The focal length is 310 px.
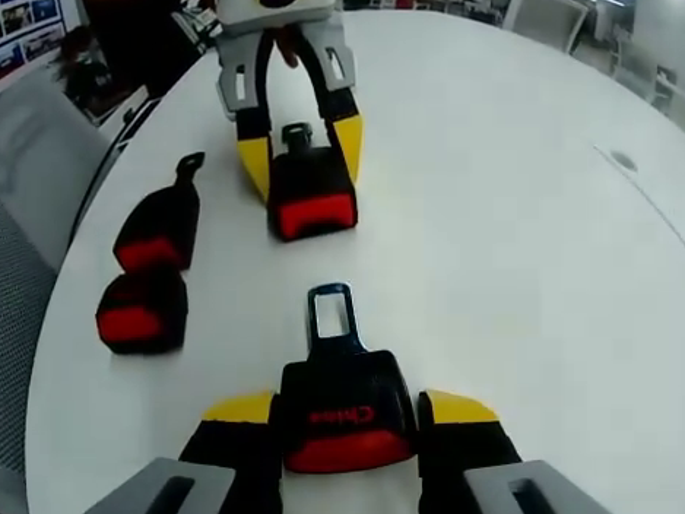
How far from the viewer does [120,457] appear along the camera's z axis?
4.08 inches

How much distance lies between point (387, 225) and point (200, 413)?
0.154 metres

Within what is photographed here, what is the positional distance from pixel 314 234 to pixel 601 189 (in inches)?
10.69

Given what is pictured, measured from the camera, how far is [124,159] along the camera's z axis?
31.7cm

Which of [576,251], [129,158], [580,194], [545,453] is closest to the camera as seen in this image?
[545,453]

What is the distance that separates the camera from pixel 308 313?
0.509 feet

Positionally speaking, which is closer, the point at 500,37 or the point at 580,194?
the point at 580,194

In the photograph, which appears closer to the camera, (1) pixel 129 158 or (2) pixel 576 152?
(2) pixel 576 152

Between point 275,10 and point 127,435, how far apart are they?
0.843ft

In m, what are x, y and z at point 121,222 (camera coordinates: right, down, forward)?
(-0.199, -0.032, 0.227)

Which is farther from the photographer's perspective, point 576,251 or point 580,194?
point 580,194

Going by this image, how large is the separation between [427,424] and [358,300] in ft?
0.273

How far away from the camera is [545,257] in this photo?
0.169 metres

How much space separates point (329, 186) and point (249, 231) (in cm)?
6.5

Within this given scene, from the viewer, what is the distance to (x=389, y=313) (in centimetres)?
15.5

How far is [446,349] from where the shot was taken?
5.47 inches

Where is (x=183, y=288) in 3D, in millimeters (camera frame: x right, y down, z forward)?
(-94, 18, 165)

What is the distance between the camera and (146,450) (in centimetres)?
10.9

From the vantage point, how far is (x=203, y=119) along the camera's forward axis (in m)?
0.357

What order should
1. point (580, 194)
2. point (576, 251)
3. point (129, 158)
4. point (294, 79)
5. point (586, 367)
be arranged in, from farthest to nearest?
point (294, 79), point (129, 158), point (580, 194), point (576, 251), point (586, 367)

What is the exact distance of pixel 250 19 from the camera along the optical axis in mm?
143

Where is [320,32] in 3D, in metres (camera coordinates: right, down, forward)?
(-0.015, -0.157, 0.174)

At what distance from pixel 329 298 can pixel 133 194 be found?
0.782 ft
